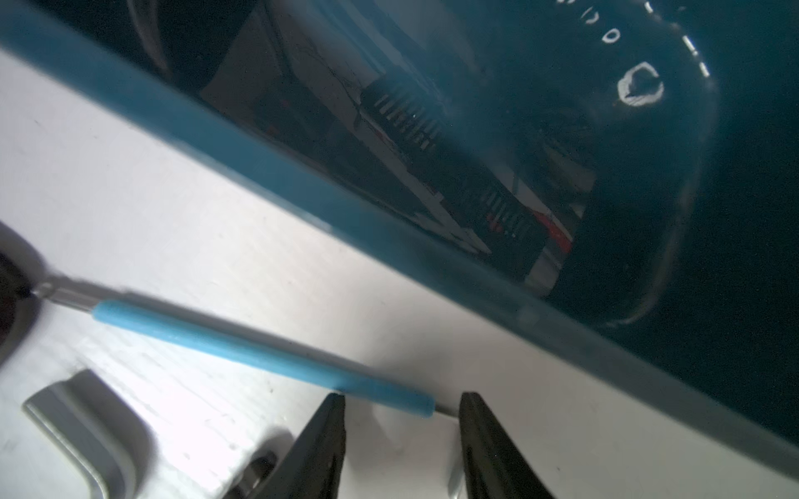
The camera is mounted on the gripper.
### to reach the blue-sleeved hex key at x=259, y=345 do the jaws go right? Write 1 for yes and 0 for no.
0

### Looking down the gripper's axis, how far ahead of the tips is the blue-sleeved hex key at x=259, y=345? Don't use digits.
Six millimetres.

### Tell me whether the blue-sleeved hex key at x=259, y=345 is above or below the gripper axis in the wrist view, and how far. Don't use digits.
Up twenty millimetres.

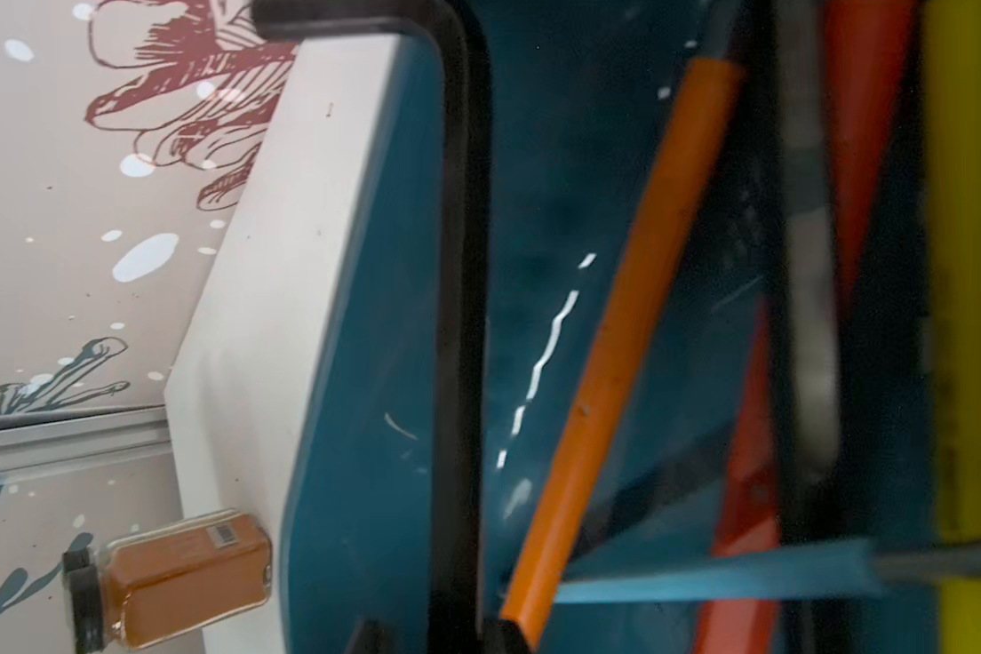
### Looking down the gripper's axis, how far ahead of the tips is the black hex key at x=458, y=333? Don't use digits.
Nineteen millimetres.

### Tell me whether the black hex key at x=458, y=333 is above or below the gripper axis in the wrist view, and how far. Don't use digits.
Up forty-three millimetres.

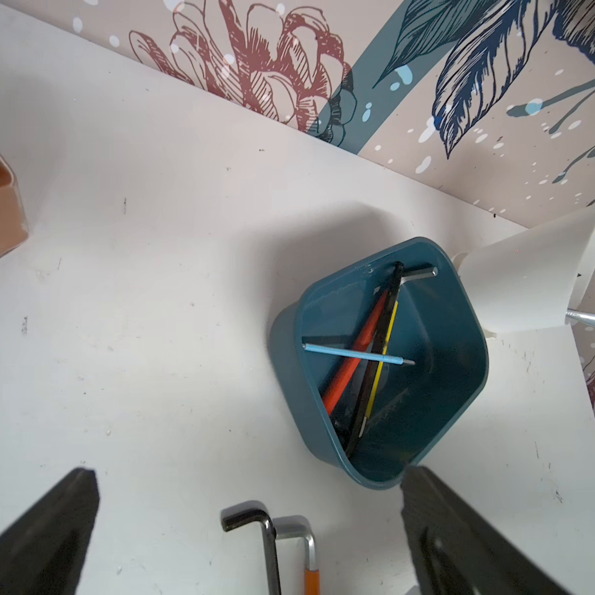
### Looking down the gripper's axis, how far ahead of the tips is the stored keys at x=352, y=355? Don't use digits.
Two hundred twelve millimetres.

